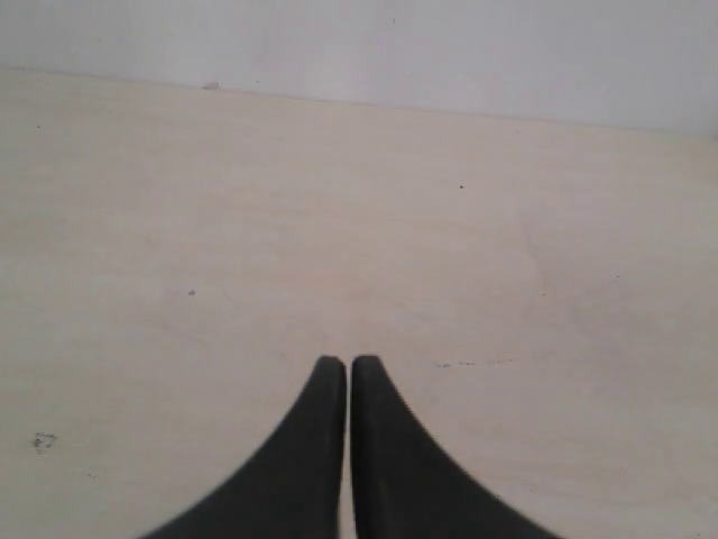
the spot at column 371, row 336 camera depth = 34.9 centimetres
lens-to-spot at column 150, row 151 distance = 53.0 centimetres
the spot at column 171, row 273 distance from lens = 38.7 centimetres
